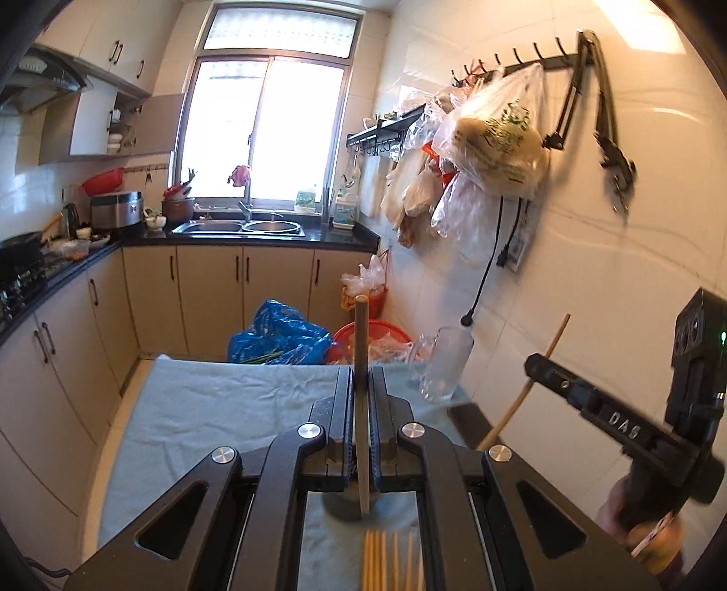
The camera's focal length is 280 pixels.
pixel (574, 202) camera depth = 0.44 m
pixel (507, 325) compared to the cloth-covered table at (218, 409), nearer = The cloth-covered table at (218, 409)
pixel (221, 350) compared to pixel (253, 189), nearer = Pixel (221, 350)
viewer distance to pixel (302, 142) = 1.69 m
Euclidean the cloth-covered table at (218, 409)–pixel (201, 298) = 1.09 m
3D distance between pixel (302, 142) and pixel (253, 189) = 0.48 m
